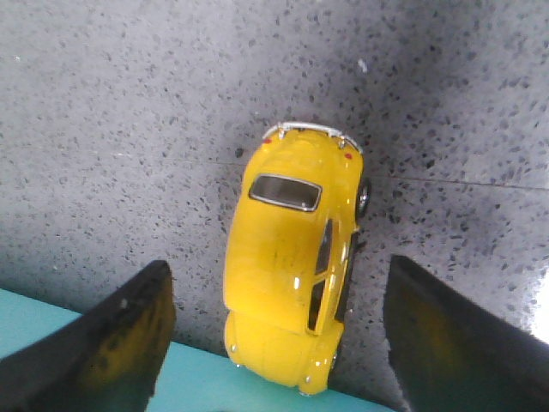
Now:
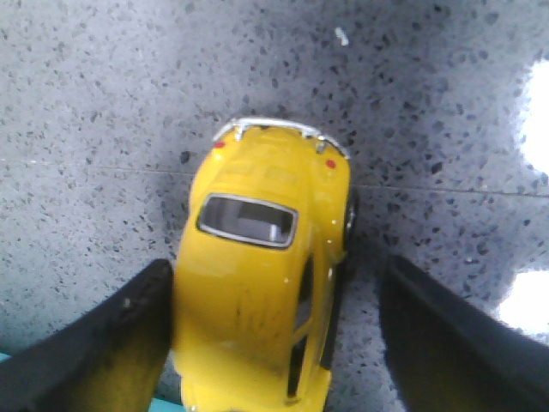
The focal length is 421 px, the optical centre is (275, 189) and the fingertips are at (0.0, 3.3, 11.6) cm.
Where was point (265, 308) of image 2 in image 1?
[295, 253]
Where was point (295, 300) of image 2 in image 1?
[317, 250]
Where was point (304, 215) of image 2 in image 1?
[326, 191]
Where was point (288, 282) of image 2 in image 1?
[312, 236]
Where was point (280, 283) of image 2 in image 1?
[306, 236]
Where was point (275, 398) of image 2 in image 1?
[298, 323]
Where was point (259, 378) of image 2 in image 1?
[287, 306]
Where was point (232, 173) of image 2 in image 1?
[276, 160]
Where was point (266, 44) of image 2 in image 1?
[307, 70]
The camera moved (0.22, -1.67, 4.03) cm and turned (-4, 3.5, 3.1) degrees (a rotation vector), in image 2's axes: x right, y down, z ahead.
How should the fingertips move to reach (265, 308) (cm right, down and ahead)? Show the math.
Same point in image 1: (295, 253)
Lens distortion: small
Without the rotation = (295, 253) rotated by (4, -3.5, -3.1) degrees = (272, 223)
Parallax in y = 223 - 308 = -85 px
Pixels from centre = 223 - 189 = 34 px
Depth = (focal length * move down - pixels from centre * move ahead) / parallax = (421 * (-1.67) - 34 * 4.03) / (-85) = (-703.07 - 137.02) / (-85) = -840.09 / (-85) = 9.9 cm
Right of the camera = (x - centre x) * depth / focal length = (265 - 275) * 9.9 / 421 = -0.2 cm
Down from the camera = (y - centre y) * depth / focal length = (308 - 189) * 9.9 / 421 = 2.8 cm
Offset = (right, down, depth) - fingertips = (-0.2, 2.8, 9.9) - (0.0, 3.3, 11.6) = (-0.2, -0.5, -1.7) cm
Between the fingers? maybe
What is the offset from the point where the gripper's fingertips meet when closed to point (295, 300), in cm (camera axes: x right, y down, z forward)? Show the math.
Same point in image 1: (317, 250)
Lens distortion: small
Without the rotation = (317, 250) rotated by (4, -3.5, -3.1) degrees = (293, 218)
Parallax in y = 218 - 300 = -82 px
Pixels from centre = 218 - 189 = 29 px
Depth = (focal length * move down - pixels from centre * move ahead) / parallax = (421 * (-1.67) - 29 * 4.03) / (-82) = (-703.07 - 116.87) / (-82) = -819.94 / (-82) = 10.0 cm
Right of the camera = (x - centre x) * depth / focal length = (295 - 275) * 10.0 / 421 = 0.5 cm
Down from the camera = (y - centre y) * depth / focal length = (300 - 189) * 10.0 / 421 = 2.6 cm
Offset = (right, down, depth) - fingertips = (0.5, 2.6, 10.0) - (0.0, 3.3, 11.6) = (0.5, -0.7, -1.6) cm
Between the fingers? maybe
